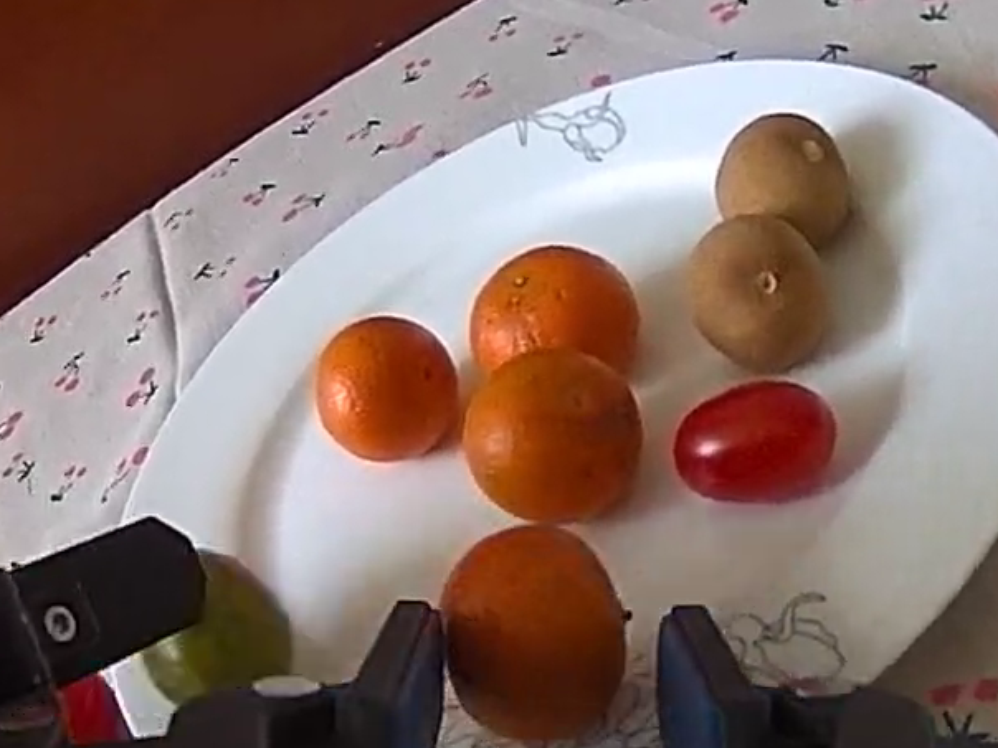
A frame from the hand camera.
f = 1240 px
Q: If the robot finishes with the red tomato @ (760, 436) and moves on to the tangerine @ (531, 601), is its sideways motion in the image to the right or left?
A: left
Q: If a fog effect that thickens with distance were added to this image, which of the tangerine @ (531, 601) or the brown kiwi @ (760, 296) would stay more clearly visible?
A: the tangerine
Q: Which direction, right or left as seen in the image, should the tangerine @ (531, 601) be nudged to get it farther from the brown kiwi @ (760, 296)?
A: left
